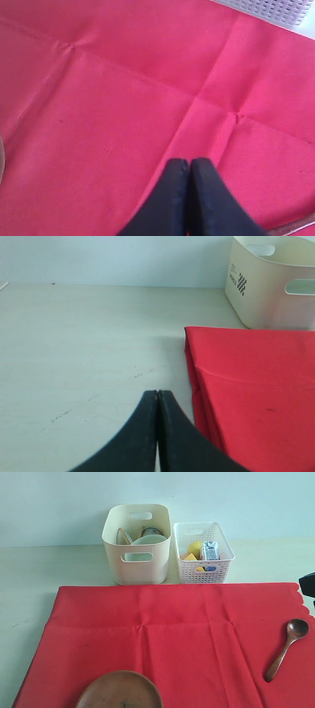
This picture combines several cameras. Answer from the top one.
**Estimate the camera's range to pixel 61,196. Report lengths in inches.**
Roughly 14.9 inches.

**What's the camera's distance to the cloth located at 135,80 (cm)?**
The depth is 42.3 centimetres.

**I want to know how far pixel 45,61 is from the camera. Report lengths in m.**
0.439 metres or so.

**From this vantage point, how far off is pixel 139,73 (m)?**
It's about 0.426 metres away.

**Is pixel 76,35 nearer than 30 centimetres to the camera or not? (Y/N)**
N.

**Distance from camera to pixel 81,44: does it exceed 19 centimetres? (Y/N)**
Y.

